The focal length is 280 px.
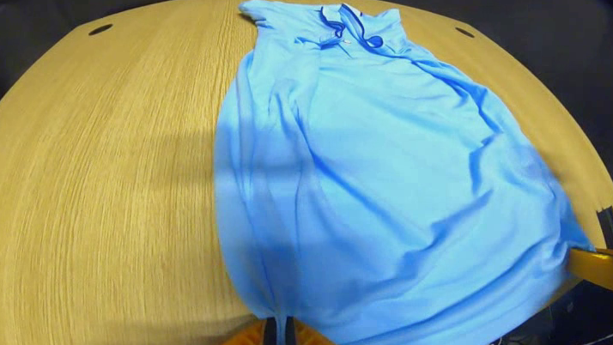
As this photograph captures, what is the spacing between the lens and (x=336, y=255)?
0.502 ft

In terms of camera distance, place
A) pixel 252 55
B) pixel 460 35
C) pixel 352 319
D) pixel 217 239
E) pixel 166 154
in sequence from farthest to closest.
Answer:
pixel 460 35
pixel 252 55
pixel 166 154
pixel 217 239
pixel 352 319

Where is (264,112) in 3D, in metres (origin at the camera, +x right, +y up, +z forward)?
(-0.035, 0.059, 0.229)

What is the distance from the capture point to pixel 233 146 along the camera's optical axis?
0.204 m

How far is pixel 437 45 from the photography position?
16.44 inches

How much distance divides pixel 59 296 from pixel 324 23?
484 mm

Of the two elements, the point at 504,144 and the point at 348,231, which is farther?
the point at 504,144

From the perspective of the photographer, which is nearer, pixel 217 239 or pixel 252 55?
pixel 217 239

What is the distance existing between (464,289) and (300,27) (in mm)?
396

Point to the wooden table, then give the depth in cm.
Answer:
[75,195], 16.1 cm

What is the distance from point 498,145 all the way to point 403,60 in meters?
0.177

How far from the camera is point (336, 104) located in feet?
0.801

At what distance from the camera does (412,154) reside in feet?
0.701

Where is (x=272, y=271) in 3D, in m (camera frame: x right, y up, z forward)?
(-0.019, -0.063, 0.144)

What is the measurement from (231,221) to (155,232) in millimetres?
53

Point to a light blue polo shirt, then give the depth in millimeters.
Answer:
(375, 178), 191 millimeters

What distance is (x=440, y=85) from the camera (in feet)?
0.992

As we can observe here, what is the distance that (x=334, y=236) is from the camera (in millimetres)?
160

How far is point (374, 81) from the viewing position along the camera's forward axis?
0.281 metres
